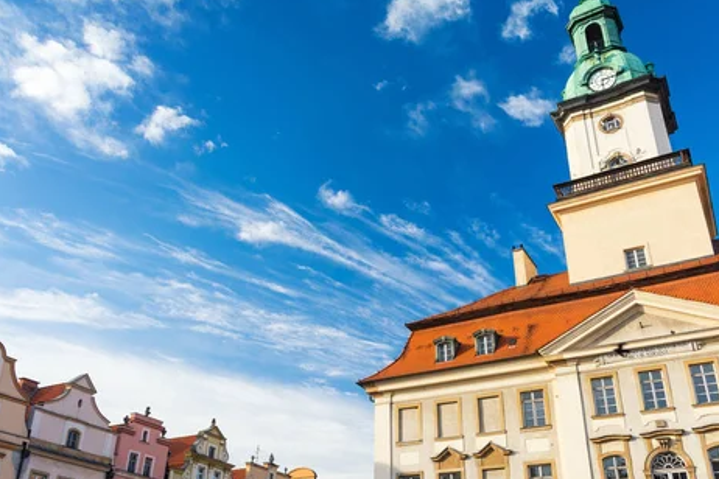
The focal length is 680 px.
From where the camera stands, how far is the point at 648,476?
22.6 m

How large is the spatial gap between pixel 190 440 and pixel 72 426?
35.7 ft

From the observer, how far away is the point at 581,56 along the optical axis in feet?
127

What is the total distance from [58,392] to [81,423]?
6.97ft

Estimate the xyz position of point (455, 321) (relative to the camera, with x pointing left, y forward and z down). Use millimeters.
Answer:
(-4350, 30587, 3719)

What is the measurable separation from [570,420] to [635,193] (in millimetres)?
11969

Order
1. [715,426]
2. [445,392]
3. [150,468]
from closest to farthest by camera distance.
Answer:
[715,426]
[445,392]
[150,468]

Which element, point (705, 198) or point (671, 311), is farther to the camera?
point (705, 198)

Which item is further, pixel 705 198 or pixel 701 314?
pixel 705 198

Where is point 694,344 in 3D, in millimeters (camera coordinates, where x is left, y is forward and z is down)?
(-11879, 23764, 3725)

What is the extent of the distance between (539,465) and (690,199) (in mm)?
13816

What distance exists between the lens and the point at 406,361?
2999cm

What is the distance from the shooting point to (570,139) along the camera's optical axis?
3640 centimetres

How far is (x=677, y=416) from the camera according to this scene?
23.1 meters

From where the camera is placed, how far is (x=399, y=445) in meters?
27.9

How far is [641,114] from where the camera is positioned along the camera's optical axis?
34534 millimetres

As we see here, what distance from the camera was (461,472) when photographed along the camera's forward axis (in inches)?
1024

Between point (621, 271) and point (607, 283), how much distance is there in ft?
5.15

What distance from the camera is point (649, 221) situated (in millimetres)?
30475

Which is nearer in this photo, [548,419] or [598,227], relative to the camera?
[548,419]

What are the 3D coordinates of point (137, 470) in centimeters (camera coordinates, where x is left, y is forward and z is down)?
(1267, 3831, 1322)

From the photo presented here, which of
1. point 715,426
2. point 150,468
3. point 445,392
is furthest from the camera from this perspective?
point 150,468

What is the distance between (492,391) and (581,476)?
193 inches
